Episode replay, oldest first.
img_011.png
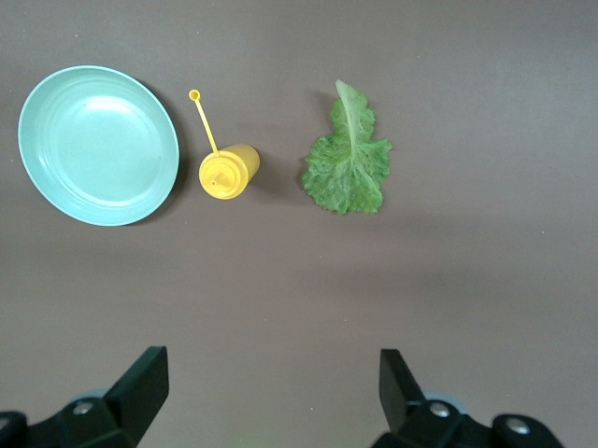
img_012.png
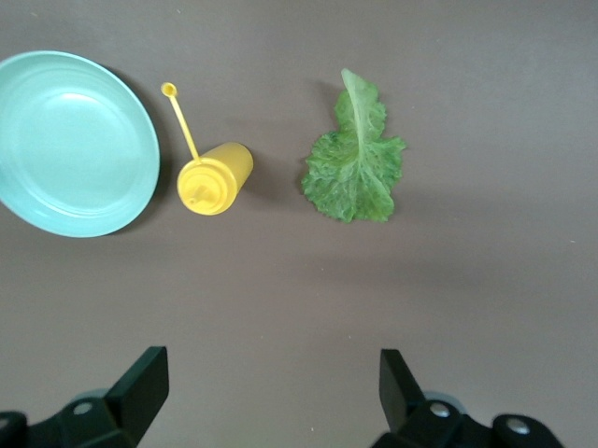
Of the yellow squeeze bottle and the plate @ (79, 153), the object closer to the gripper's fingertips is the yellow squeeze bottle.
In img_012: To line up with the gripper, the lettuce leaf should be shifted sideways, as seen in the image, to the left.
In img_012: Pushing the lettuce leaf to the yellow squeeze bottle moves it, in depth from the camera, closer
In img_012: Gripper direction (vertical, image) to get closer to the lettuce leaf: up.
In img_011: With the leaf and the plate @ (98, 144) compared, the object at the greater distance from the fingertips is the plate.
